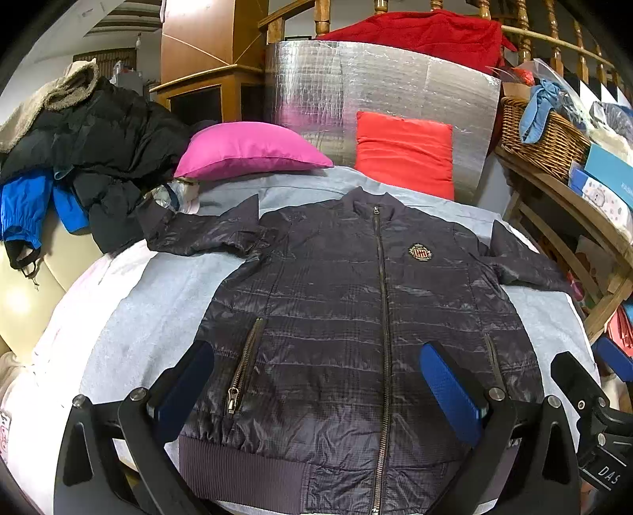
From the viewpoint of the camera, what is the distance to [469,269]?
1.303ft

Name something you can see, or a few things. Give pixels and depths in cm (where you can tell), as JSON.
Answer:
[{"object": "dark quilted zip jacket", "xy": [356, 317], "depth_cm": 32.4}, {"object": "pink pillow", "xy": [249, 151], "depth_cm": 51.8}, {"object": "wicker basket", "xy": [546, 139]}, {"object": "red cushion", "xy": [404, 155], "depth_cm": 78.3}, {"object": "grey-covered table", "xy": [139, 317], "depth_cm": 33.0}, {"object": "silver panel", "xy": [376, 99], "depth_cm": 79.0}]

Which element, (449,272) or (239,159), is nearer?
(449,272)

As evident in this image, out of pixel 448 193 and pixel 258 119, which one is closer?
pixel 448 193

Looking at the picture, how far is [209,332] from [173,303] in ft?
0.355

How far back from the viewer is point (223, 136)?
502 millimetres

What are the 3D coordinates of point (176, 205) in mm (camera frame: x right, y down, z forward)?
(-381, -185, 574)

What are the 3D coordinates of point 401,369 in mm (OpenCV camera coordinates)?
(101, 114, 259)

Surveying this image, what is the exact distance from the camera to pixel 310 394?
0.794ft

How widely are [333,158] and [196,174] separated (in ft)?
2.272

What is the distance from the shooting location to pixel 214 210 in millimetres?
613

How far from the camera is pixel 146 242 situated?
494 millimetres

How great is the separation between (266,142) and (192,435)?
1.975 feet

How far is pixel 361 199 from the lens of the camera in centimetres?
60.1

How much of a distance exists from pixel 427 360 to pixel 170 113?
2.929 ft

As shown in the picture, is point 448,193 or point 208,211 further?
point 448,193

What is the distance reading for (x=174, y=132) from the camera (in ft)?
1.721

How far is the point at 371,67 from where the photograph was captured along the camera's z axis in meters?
0.697
